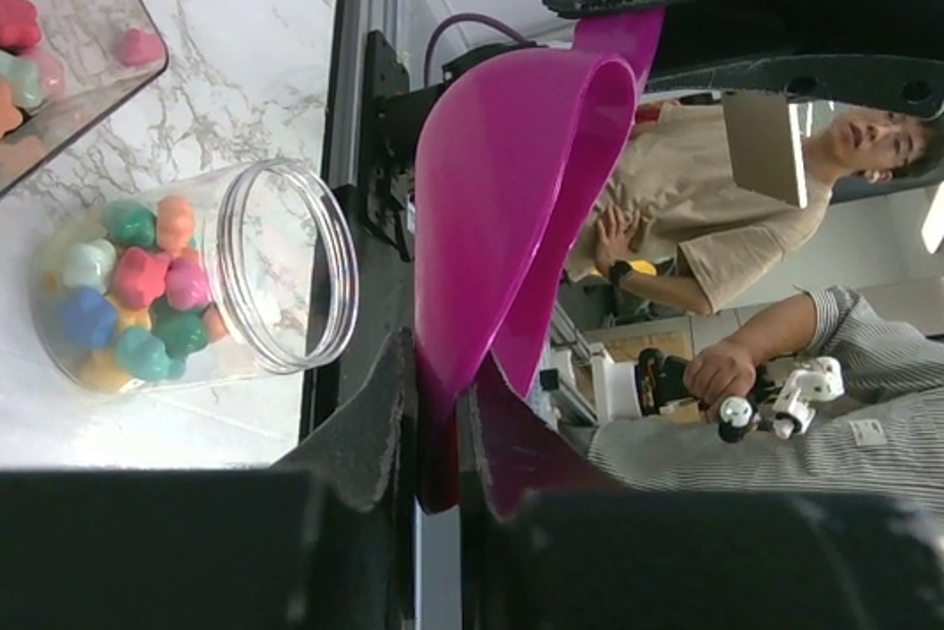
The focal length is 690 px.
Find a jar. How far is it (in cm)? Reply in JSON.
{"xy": [174, 285], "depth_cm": 26.0}
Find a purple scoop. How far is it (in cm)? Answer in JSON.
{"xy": [526, 136], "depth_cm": 13.4}
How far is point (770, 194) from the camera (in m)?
1.130
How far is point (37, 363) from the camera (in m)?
0.263
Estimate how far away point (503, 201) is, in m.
0.126
